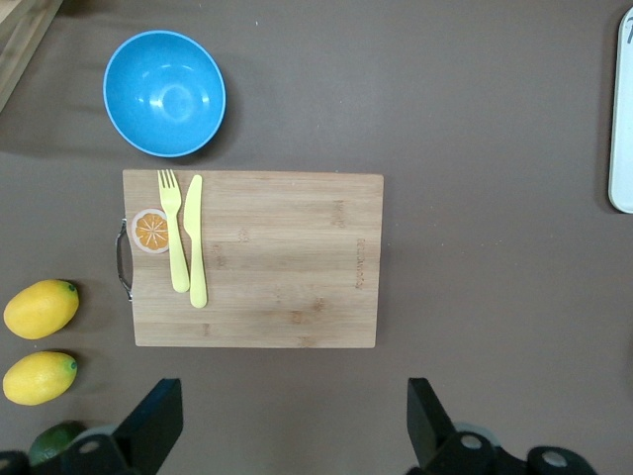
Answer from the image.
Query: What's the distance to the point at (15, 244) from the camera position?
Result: about 49.8 centimetres
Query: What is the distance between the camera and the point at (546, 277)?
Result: about 53.5 centimetres
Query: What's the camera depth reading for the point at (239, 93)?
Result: about 47.6 centimetres
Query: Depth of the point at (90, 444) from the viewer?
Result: about 10.4 centimetres
